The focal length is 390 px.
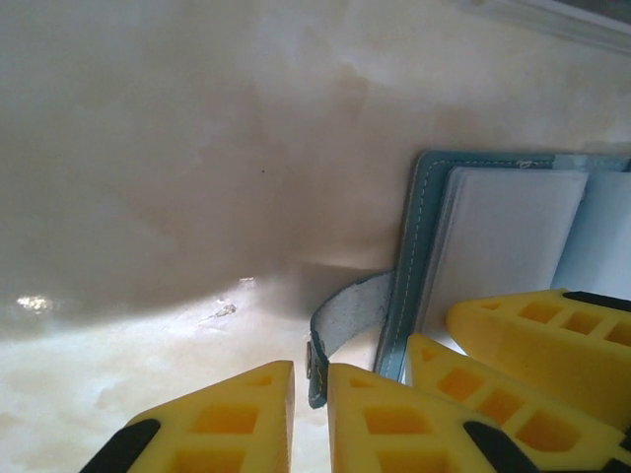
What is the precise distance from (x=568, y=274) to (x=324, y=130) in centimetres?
12.5

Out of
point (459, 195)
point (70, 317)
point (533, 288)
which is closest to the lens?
point (70, 317)

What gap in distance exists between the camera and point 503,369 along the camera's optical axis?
0.12 metres

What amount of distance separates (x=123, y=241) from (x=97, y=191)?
0.046 feet

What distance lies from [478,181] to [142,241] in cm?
10.1

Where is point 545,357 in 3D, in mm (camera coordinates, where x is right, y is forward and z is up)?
(68, 111, -34)

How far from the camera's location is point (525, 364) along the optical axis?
11.7cm

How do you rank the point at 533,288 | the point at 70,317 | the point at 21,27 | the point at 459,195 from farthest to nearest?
1. the point at 533,288
2. the point at 459,195
3. the point at 70,317
4. the point at 21,27

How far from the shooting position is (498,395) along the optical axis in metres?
0.09

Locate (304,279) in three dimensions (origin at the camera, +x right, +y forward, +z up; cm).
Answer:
(-0.2, 12.1, -1.2)

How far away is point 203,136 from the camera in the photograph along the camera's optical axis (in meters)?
0.10

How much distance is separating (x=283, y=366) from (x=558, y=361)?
0.257 ft

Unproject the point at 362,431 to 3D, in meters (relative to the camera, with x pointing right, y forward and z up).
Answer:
(0.009, 0.063, -0.031)

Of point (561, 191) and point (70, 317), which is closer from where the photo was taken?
point (70, 317)

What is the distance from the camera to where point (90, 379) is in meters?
0.11

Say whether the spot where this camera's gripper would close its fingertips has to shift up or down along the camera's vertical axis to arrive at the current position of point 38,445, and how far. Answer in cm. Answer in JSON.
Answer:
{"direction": "down", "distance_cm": 2.4}

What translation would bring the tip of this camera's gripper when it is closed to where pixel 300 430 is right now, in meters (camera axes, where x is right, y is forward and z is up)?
(-0.004, 0.052, -0.038)

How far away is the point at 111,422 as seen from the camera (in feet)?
0.38

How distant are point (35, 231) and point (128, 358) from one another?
0.141 ft

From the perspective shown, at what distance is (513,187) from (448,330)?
5.5cm

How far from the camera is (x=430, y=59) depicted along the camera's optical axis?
109mm

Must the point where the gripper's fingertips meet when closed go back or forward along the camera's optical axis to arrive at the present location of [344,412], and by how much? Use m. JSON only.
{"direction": "back", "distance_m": 0.025}

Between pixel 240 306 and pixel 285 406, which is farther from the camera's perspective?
pixel 240 306

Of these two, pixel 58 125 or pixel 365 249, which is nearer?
pixel 58 125

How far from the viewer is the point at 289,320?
0.411ft

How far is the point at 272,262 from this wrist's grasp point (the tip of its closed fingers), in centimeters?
3.7

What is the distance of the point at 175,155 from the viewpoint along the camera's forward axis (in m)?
0.09
